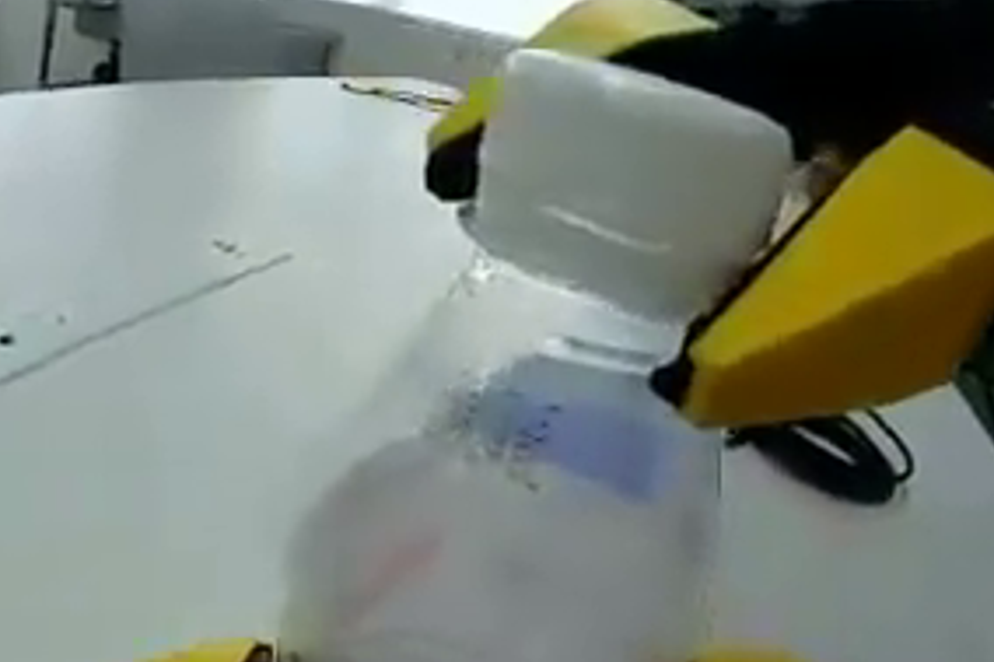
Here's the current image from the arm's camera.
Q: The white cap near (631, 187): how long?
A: 31 millimetres
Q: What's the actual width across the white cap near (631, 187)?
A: 22 millimetres
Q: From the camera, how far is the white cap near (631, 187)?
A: 70 millimetres
